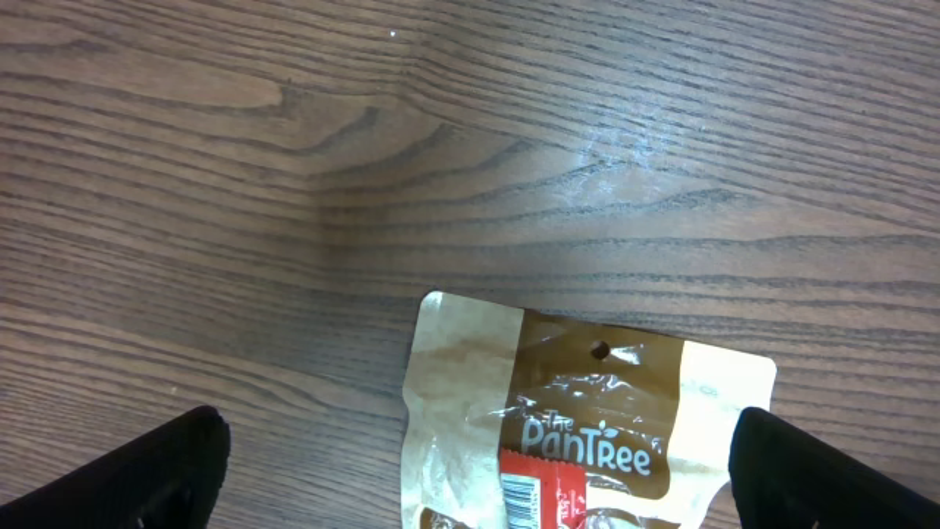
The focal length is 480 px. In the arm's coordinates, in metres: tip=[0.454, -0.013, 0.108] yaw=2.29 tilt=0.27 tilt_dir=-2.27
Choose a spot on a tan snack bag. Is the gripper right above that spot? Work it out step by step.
Tan snack bag: pixel (611, 398)
Going straight down, the gripper lands at: (481, 297)
Gap right in the image ≈ 0.054 m
Gap up in the image ≈ -0.038 m
Image right, in the arm's axes = (cos(yaw), sin(yaw)) = (cos(2.29), sin(2.29)) = (-0.659, 0.752)
Image up, in the arm's axes = (-sin(yaw), cos(yaw)) = (-0.752, -0.659)
Move = gap right · image right + gap up · image up = 0.054 · (-0.659, 0.752) + (-0.038) · (-0.752, -0.659) = (-0.007, 0.066) m
Target = tip + move = (0.454, -0.013) + (-0.007, 0.066) = (0.447, 0.053) m
Length of the move = √((-0.007)² + 0.066²) = 0.066 m
Lined up (within 0.02 m)? 0.066 ≥ 0.02, so no
